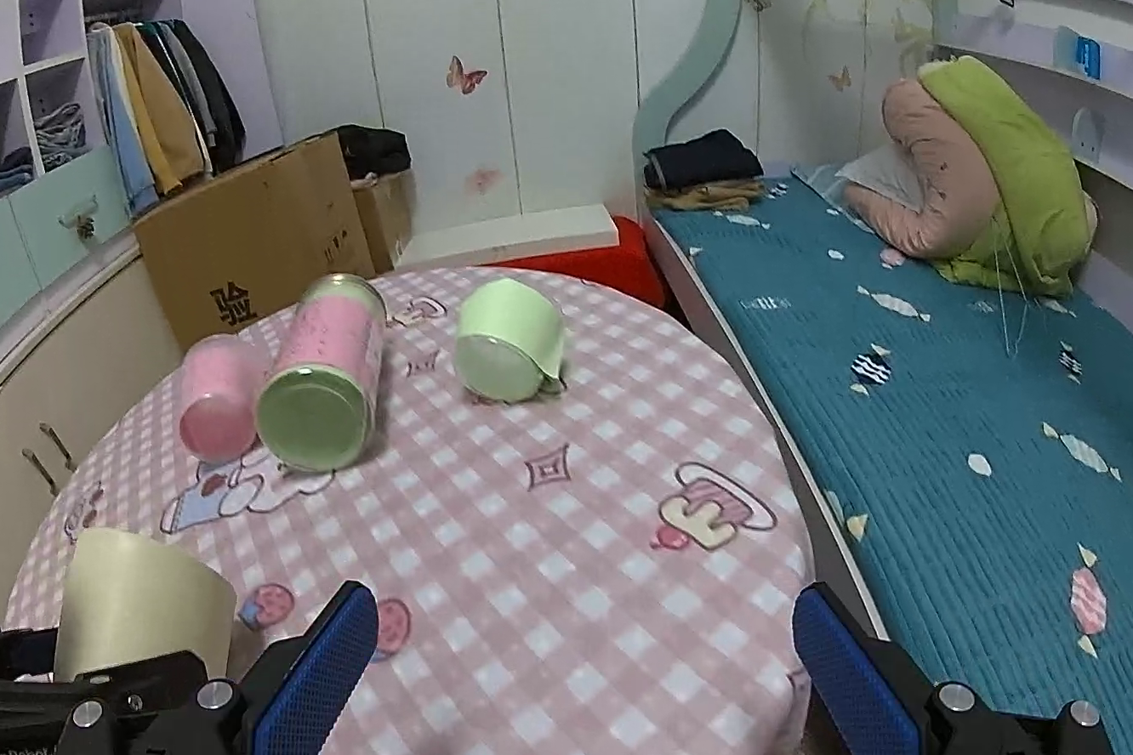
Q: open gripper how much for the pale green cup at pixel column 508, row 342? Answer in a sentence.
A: The real width of the pale green cup at pixel column 508, row 342 is roughly 59 millimeters.
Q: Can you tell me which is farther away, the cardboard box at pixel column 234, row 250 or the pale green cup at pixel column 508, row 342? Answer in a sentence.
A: In this photo, of the cardboard box at pixel column 234, row 250 and the pale green cup at pixel column 508, row 342, the more distant one is the cardboard box.
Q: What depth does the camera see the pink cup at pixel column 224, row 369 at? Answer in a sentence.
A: The pink cup at pixel column 224, row 369 appears at a camera distance of 280 millimeters.
